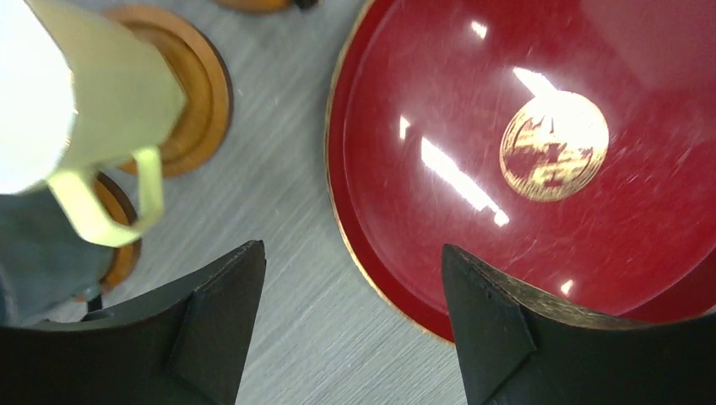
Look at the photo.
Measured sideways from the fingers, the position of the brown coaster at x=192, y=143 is 11 centimeters to the left.
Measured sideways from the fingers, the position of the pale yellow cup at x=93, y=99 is 10 centimeters to the left.
